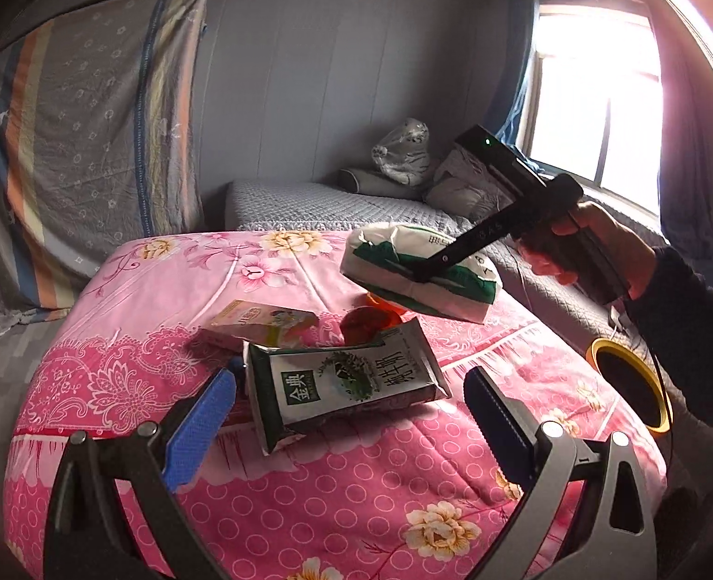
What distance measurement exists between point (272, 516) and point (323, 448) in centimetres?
6.8

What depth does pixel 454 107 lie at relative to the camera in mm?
2033

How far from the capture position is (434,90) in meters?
1.89

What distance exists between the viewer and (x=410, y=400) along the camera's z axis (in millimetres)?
228

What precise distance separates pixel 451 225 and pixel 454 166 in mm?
821

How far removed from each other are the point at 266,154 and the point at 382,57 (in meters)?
1.15

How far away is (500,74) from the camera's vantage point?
156.0 centimetres

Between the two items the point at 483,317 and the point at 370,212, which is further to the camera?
the point at 370,212

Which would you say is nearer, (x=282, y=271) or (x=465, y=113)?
(x=282, y=271)

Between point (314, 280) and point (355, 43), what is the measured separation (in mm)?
2017

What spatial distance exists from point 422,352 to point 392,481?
0.12 meters

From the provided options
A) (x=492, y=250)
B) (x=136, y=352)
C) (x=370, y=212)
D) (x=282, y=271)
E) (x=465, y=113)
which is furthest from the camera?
(x=465, y=113)

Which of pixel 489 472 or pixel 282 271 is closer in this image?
pixel 489 472

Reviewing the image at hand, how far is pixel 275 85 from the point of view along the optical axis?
4.648 ft

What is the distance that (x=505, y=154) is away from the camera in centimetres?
19.8

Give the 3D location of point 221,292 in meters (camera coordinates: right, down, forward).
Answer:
(-0.174, 0.003, 0.338)

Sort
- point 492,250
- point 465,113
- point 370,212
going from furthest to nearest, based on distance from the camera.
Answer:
point 465,113 > point 370,212 > point 492,250

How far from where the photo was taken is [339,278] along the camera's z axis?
1.395 ft

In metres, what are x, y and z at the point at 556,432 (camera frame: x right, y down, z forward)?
(0.061, 0.043, 0.062)

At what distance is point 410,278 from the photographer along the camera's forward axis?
271 millimetres

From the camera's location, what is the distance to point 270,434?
16.6 cm

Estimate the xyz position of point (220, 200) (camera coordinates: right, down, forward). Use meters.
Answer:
(-0.894, -0.587, 1.650)

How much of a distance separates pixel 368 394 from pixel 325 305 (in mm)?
164
